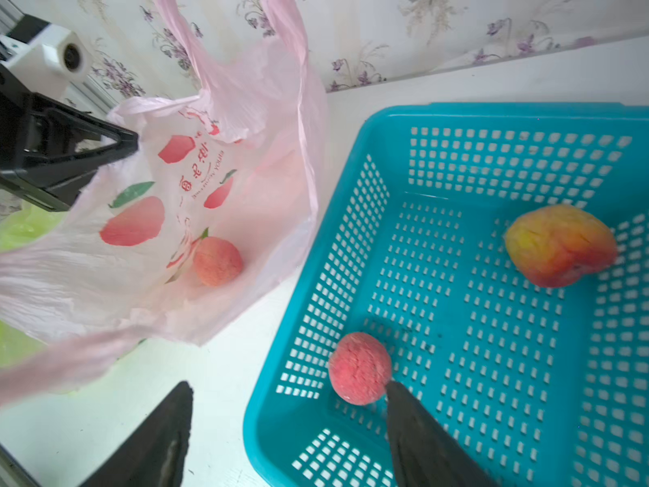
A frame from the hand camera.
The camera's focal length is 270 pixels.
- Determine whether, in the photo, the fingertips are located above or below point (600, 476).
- Above.
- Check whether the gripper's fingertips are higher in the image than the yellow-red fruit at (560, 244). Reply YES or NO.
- NO.
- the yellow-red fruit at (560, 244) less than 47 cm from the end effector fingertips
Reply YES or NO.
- YES.
